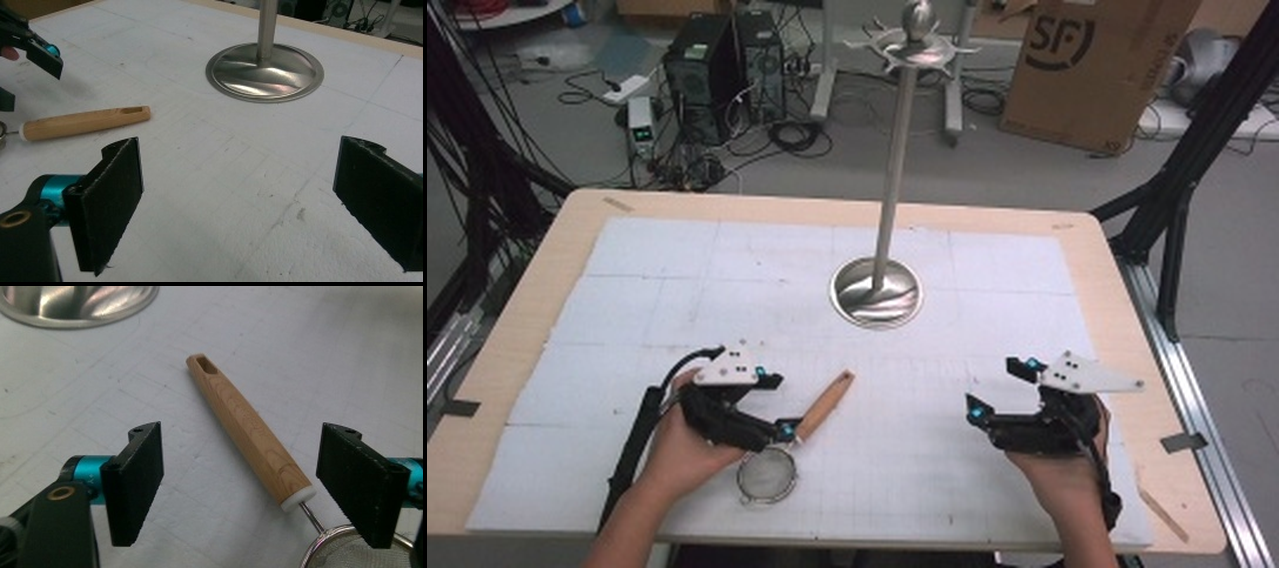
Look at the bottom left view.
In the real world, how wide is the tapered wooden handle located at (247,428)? 0.8in
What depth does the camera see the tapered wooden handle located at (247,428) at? 5.7in
